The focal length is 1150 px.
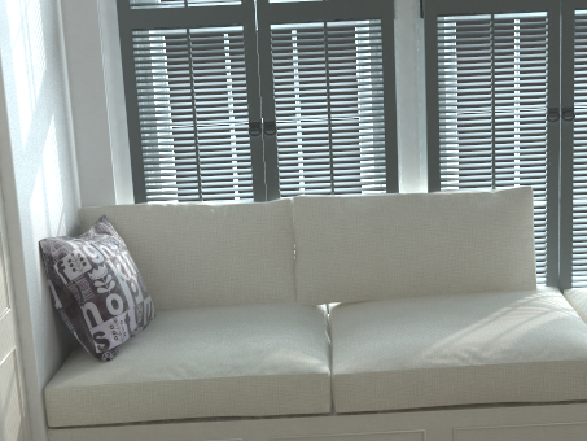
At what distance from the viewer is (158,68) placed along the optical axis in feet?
12.1

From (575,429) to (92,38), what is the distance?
1906 mm

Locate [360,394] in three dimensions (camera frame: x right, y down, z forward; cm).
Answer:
(18, 47, 309)

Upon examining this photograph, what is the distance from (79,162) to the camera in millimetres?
3765

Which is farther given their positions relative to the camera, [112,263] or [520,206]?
[520,206]

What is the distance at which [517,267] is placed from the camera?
3650 mm

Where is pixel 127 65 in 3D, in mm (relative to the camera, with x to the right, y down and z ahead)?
(-522, -486, 3678)

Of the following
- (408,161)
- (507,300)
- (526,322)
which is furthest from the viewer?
(408,161)

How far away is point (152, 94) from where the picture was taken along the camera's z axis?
3.70 meters

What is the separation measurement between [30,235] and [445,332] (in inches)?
46.7

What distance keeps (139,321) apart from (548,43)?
154cm

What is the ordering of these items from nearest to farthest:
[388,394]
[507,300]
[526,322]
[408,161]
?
[388,394], [526,322], [507,300], [408,161]

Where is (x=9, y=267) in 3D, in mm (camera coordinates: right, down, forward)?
(-734, 124, 2995)

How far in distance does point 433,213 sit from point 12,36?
141 centimetres

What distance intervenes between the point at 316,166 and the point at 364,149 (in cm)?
19

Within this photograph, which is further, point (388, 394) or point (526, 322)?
point (526, 322)

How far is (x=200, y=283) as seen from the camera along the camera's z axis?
366 cm

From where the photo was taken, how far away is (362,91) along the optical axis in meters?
3.68

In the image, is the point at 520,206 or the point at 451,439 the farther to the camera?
the point at 520,206

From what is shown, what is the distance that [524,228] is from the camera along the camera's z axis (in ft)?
12.0

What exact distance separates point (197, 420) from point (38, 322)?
1.66ft

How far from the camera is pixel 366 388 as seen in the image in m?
3.09

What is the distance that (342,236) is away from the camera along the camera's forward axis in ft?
12.0
